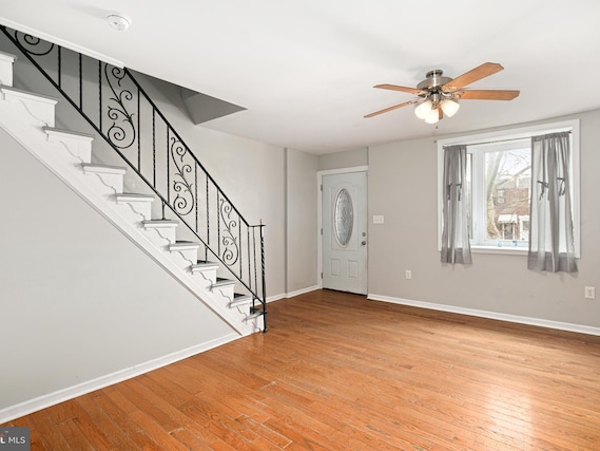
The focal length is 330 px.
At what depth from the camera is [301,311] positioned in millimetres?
4759

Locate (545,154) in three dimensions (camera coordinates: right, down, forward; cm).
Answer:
(290, -83, 397)

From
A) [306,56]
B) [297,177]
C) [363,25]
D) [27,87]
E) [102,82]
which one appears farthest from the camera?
[297,177]

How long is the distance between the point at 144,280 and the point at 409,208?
3794 millimetres

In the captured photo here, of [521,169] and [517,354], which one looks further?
[521,169]

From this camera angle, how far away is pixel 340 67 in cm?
265

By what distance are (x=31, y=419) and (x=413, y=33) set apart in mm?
3589

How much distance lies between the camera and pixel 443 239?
4709 millimetres

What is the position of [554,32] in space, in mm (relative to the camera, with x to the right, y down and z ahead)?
(1640, -1246, 2175)

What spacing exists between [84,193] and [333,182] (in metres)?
4.24

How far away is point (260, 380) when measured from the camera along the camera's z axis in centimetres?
273

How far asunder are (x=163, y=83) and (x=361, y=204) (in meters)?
3.47

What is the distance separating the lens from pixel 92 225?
256cm

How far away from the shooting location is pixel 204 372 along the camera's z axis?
287 cm

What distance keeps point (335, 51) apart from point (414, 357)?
276 centimetres

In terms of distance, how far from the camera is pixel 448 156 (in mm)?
4648

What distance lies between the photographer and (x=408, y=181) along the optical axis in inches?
199

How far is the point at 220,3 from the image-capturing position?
6.19 feet

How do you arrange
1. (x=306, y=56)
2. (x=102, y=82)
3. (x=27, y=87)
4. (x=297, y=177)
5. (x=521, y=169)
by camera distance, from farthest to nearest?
(x=297, y=177)
(x=521, y=169)
(x=102, y=82)
(x=27, y=87)
(x=306, y=56)

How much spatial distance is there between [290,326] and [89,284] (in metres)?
2.28

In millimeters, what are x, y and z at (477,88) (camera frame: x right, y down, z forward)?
(1616, -1252, 3063)

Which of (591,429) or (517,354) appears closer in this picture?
(591,429)

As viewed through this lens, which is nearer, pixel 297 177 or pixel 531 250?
pixel 531 250
